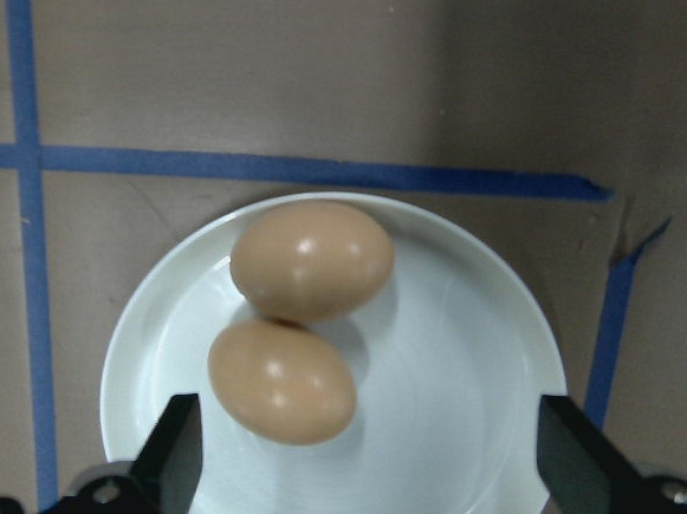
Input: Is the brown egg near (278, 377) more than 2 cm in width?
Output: yes
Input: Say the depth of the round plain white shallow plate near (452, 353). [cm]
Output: 21.8 cm
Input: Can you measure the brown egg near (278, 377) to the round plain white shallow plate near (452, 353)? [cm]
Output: 7.4 cm
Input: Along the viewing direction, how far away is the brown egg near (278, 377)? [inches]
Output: 7.4 in
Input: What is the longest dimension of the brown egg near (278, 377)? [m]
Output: 0.057 m
